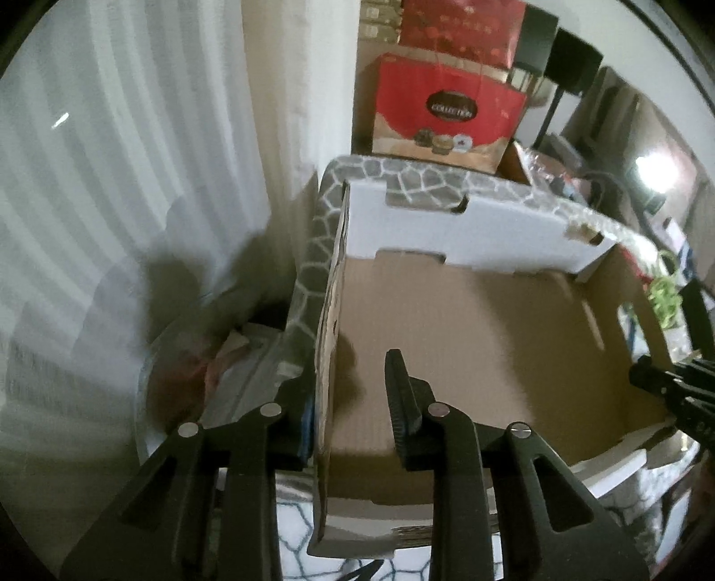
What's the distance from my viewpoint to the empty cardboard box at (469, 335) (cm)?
17.3 centimetres

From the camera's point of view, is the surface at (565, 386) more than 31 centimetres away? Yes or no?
no

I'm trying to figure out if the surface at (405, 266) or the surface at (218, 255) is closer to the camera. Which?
the surface at (405, 266)

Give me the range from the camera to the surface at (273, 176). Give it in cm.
31.9 centimetres

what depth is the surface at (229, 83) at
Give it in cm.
18.2 centimetres

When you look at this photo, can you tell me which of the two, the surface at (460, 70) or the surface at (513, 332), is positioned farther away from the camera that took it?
the surface at (460, 70)

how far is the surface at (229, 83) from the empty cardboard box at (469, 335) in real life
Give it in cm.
29.3 centimetres

